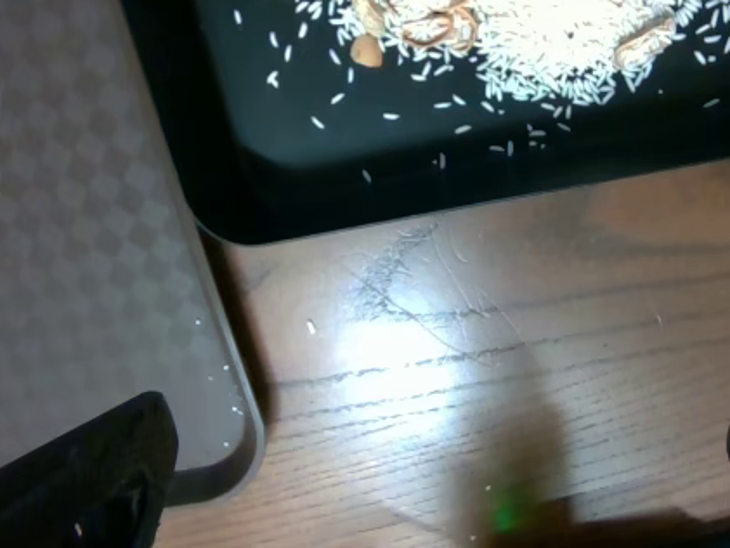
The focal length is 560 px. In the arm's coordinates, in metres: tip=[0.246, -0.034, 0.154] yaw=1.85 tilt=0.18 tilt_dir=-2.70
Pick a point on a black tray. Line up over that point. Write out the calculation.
Black tray: pixel (266, 167)
Going straight down, the gripper lands at: (453, 219)
Gap right in the picture ≈ -0.085 m
Gap up in the picture ≈ 0.023 m
Picture right, in the arm's axes = (cos(yaw), sin(yaw)) = (cos(1.85), sin(1.85)) = (-0.276, 0.961)
Picture up, in the arm's axes = (-sin(yaw), cos(yaw)) = (-0.961, -0.276)
Move = gap right * picture right + gap up * picture up = -0.085 * (-0.276, 0.961) + 0.023 * (-0.961, -0.276) = (0.001, -0.088) m
Target = tip + move = (0.246, -0.034) + (0.001, -0.088) = (0.247, -0.122) m
Length of the move = sqrt(0.001^2 + (-0.088)^2) = 0.088 m
Already lined up (within 0.02 m)? 0.088 >= 0.02, so no
